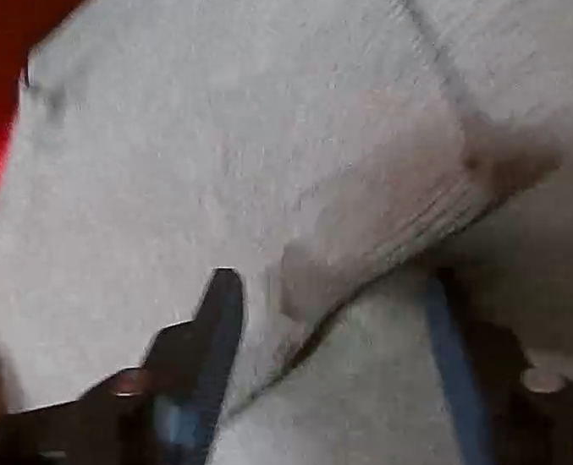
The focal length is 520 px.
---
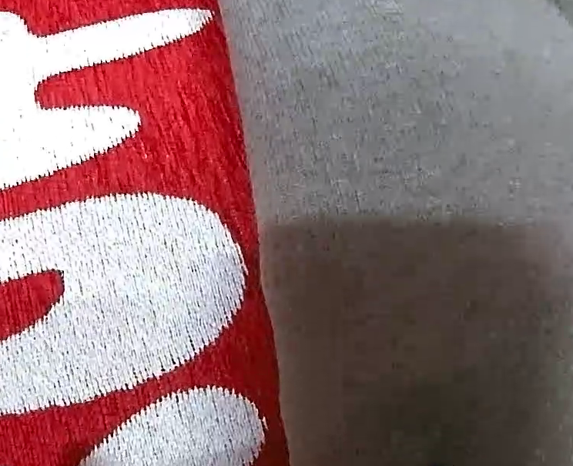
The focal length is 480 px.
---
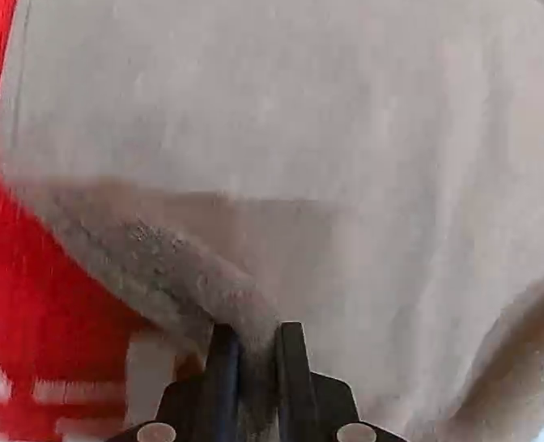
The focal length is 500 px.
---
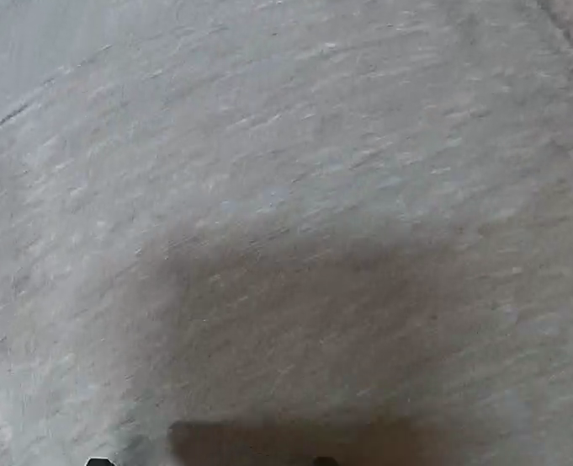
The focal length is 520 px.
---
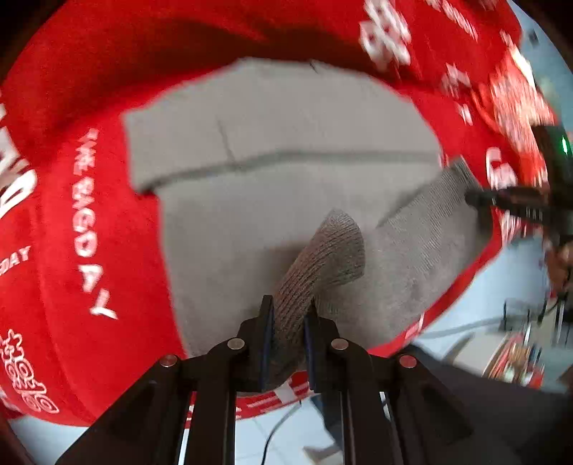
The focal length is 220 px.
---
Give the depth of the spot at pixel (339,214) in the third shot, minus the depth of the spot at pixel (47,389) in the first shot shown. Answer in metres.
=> -0.051 meters
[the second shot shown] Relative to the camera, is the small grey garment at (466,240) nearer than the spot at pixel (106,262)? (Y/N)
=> Y
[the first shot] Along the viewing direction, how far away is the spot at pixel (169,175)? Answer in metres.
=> 0.194 meters
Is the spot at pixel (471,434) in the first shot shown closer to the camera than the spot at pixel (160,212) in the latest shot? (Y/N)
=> Y
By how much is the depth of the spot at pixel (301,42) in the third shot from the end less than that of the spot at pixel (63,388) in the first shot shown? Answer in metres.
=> 0.047 meters
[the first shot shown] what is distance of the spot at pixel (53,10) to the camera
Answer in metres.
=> 0.234 meters
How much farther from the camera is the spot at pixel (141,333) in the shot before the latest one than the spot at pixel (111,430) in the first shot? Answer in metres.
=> 0.080 meters
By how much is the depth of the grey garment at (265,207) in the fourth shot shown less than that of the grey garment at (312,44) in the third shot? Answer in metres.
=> 0.054 meters
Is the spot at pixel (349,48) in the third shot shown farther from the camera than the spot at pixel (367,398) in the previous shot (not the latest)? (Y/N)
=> Y
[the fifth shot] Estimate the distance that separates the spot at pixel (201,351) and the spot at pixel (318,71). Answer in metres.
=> 0.474 meters
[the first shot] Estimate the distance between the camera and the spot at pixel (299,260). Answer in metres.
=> 0.156 meters
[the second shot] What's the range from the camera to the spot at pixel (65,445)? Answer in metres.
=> 0.154 meters
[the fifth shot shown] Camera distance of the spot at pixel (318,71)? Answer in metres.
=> 0.328 meters
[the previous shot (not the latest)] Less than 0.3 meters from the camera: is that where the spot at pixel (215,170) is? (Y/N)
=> Y
